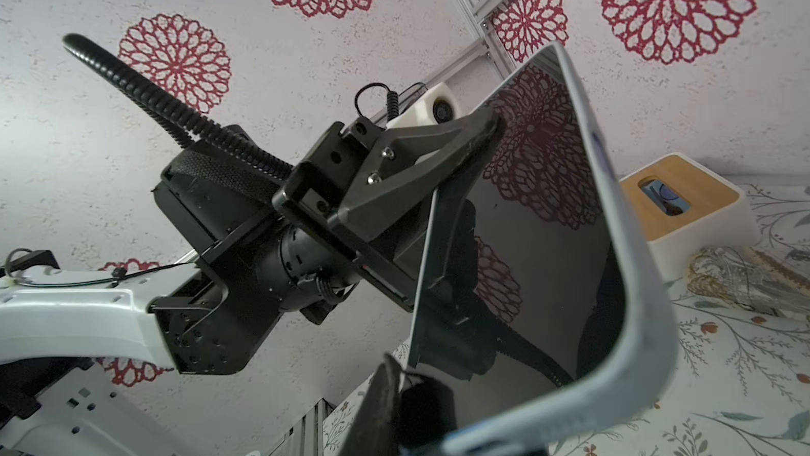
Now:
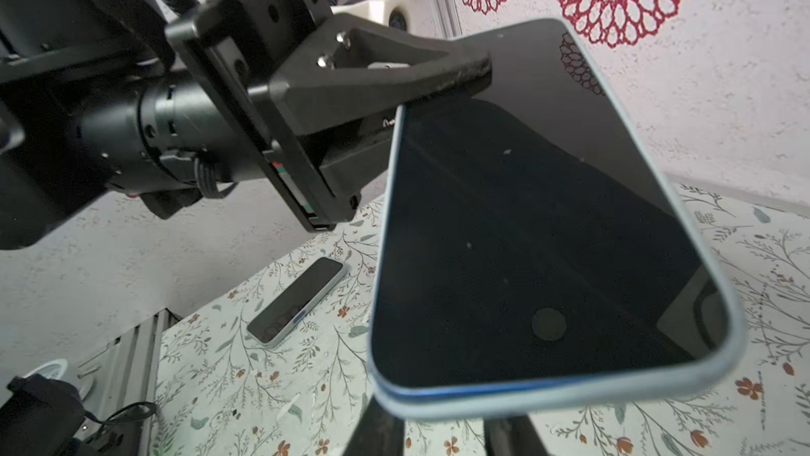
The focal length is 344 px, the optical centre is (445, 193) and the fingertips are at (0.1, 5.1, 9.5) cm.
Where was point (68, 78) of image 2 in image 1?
[245, 243]
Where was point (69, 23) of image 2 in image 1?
[237, 210]
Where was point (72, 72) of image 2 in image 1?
[246, 239]
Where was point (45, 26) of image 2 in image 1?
[227, 217]
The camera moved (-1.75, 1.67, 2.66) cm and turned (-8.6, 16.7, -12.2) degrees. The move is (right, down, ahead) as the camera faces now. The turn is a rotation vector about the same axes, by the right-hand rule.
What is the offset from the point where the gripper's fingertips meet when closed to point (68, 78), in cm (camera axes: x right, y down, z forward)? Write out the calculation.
Match in image 1: (245, 243)
Lens distortion: small, but non-square pixels can throw off triangulation
Depth ~ 14.8 cm
Right of the camera ~ -16.3 cm
Down from the camera ~ -4.6 cm
From the fingertips = (right, down, depth) - fingertips = (-16.3, -4.6, 14.8) - (0.1, 5.1, 9.5) = (-16.4, -9.7, 5.3) cm
Between the fingers? no
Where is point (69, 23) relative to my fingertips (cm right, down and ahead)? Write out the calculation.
Match in image 1: (237, 210)
Lens distortion: small, but non-square pixels can throw off triangulation
Depth ~ 13.7 cm
Right of the camera ~ -15.1 cm
Down from the camera ~ -6.3 cm
From the fingertips = (right, down, depth) - fingertips = (-15.1, -6.3, 13.7) - (0.1, 5.1, 9.5) = (-15.2, -11.4, 4.2) cm
Between the fingers? no
